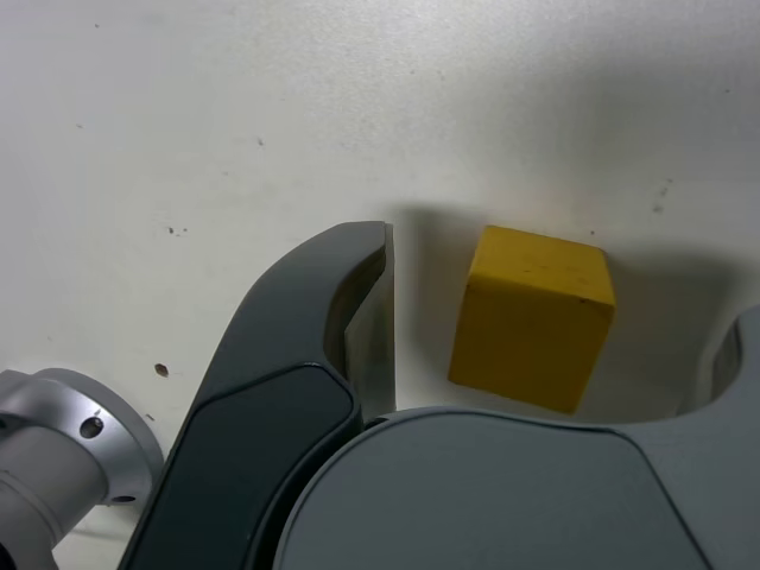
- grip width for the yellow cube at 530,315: 1.5 in.
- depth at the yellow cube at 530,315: 4.8 in.
